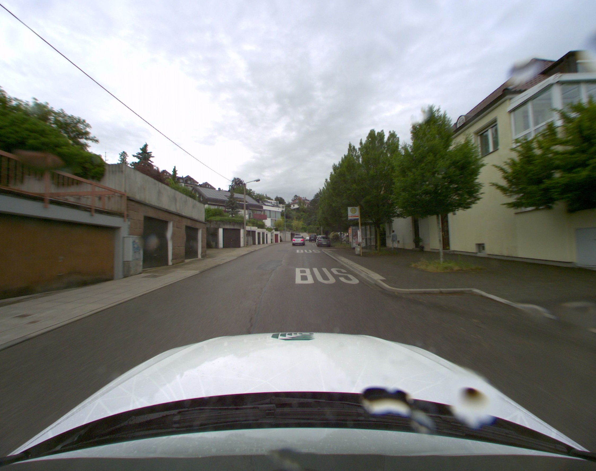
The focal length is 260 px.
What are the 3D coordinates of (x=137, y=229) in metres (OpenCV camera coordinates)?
(-6.79, -0.23, 10.60)

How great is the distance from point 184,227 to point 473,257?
15.5 metres

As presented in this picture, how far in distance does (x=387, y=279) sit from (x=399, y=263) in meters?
4.82

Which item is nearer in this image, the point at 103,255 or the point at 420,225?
the point at 103,255

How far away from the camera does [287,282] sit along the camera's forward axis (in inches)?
328

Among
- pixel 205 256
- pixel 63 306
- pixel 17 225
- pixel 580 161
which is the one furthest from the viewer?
pixel 205 256

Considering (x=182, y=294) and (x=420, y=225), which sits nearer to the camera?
(x=182, y=294)

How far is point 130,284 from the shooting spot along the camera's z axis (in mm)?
7909

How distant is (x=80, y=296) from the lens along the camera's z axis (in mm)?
6332

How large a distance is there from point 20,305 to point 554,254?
619 inches

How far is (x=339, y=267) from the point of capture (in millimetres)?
12242

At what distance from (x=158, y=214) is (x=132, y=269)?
3.43 metres

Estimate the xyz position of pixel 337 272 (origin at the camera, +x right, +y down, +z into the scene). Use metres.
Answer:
(1.54, 1.49, 10.45)

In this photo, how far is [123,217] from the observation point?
32.1 ft

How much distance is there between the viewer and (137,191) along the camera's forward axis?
35.5 feet

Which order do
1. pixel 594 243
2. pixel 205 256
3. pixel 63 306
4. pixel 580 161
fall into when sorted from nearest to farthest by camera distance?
pixel 63 306 → pixel 580 161 → pixel 594 243 → pixel 205 256

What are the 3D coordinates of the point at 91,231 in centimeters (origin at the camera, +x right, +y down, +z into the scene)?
(-701, -12, 845)

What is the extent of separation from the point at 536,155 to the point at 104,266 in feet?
47.4

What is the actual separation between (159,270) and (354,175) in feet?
41.0

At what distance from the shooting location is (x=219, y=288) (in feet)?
24.6

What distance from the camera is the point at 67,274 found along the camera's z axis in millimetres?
7536

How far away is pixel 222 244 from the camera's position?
30307 millimetres

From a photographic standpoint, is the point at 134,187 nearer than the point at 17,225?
No
